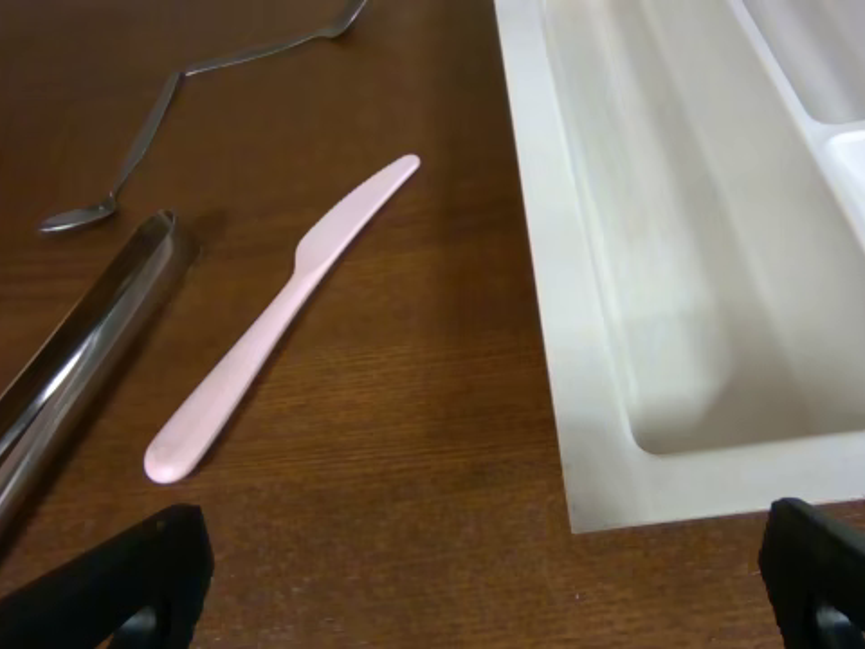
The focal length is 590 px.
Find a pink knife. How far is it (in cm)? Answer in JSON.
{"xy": [182, 442], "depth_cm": 21.7}
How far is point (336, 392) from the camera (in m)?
0.222
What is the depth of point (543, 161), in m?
0.197
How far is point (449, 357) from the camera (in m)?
0.222
